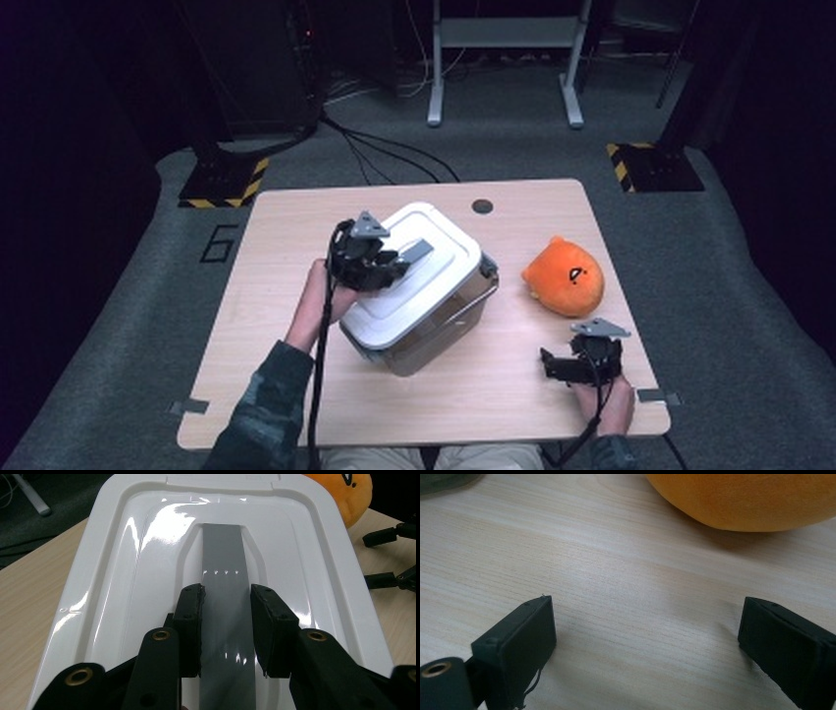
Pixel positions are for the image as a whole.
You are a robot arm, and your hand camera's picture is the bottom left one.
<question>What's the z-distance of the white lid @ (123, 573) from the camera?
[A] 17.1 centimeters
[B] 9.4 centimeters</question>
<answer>[A] 17.1 centimeters</answer>
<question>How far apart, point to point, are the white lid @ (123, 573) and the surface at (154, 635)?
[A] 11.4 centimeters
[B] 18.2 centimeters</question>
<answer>[A] 11.4 centimeters</answer>
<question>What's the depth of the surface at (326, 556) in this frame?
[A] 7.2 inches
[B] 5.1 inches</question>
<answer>[A] 7.2 inches</answer>
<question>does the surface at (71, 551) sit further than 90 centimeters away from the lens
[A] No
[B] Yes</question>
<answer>[A] No</answer>
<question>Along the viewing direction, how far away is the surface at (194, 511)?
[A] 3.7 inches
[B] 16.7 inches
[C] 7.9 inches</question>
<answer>[C] 7.9 inches</answer>
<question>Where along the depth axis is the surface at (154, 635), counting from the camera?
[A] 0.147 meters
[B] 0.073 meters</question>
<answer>[B] 0.073 meters</answer>
